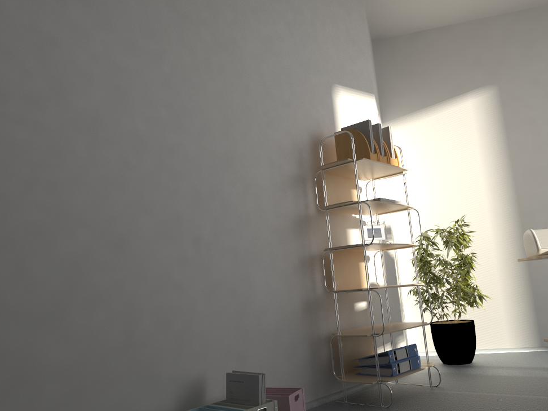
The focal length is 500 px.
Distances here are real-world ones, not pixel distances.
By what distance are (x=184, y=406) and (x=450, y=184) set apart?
3.22 m

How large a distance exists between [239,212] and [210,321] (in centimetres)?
60

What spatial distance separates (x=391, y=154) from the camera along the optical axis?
329 cm

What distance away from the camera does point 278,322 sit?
109 inches

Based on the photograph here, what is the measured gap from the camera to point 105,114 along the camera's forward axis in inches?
86.2

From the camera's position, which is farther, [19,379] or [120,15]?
[120,15]

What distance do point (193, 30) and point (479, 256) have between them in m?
3.12

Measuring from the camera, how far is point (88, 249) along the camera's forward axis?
2026 millimetres

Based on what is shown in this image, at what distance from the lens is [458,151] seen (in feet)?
14.9

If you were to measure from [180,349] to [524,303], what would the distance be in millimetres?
3200

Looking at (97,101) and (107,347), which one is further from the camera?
(97,101)

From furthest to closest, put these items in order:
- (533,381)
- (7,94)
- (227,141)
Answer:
(533,381) → (227,141) → (7,94)

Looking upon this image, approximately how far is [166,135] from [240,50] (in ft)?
2.70

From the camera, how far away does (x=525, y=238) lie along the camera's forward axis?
293 cm

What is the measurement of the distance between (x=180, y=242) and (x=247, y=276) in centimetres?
46

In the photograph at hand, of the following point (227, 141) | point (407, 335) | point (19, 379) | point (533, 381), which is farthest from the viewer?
point (407, 335)

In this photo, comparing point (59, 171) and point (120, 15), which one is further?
point (120, 15)

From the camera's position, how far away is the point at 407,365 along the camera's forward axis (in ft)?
9.55

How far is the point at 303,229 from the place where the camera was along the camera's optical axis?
3.06m

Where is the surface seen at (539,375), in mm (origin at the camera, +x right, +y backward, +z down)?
(1674, -3165, 1074)

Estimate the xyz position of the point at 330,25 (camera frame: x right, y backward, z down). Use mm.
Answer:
(420, -3701, -1336)

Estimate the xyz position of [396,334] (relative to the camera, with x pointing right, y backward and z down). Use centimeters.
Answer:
(88, -362, 93)

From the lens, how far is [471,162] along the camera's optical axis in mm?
4491
